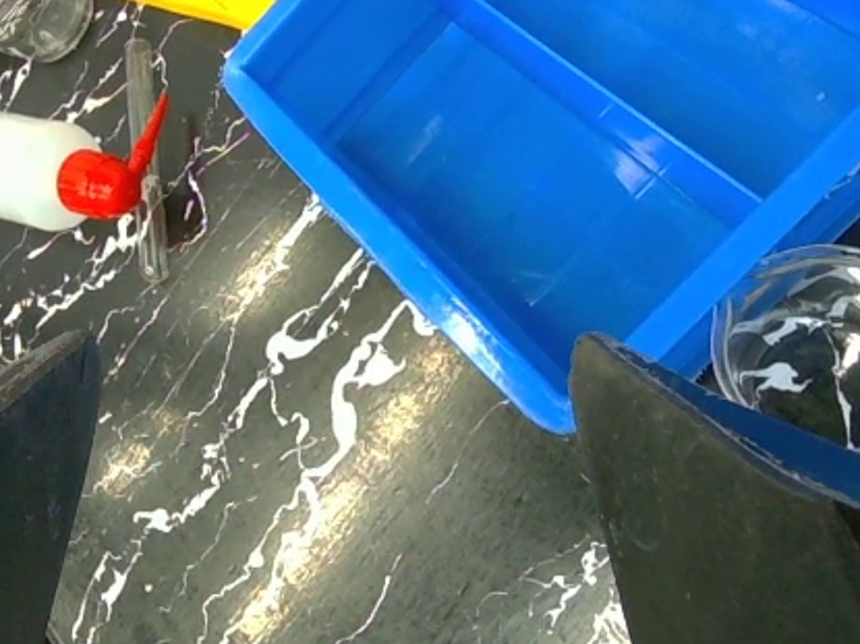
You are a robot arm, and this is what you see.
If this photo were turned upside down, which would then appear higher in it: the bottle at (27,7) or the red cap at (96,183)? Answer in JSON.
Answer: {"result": "the red cap"}
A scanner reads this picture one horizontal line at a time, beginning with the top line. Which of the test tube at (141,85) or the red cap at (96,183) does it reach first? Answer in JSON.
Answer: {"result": "the test tube"}
